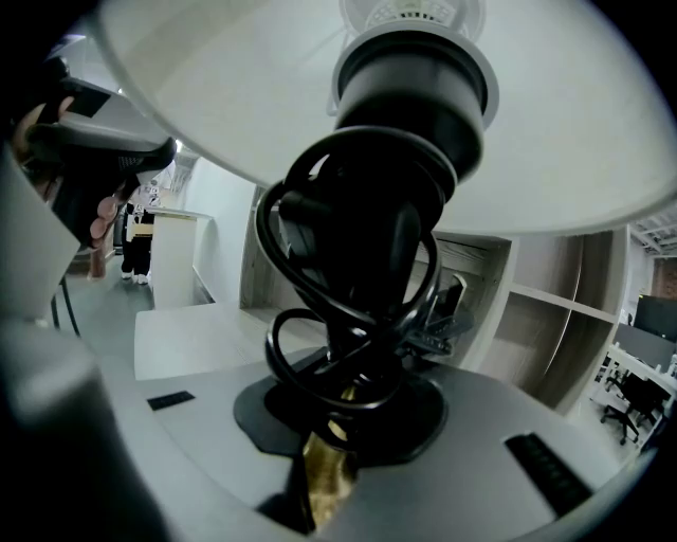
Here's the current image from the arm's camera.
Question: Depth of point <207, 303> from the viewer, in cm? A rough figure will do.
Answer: 111 cm

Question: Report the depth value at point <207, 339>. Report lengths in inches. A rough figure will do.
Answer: 11 in

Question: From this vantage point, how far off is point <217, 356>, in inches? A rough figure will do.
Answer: 10 in

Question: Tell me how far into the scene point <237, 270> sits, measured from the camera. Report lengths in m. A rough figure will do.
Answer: 0.82 m

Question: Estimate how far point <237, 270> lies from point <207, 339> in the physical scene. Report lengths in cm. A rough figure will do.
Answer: 62 cm

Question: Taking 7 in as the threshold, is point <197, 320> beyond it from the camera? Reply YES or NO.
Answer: YES

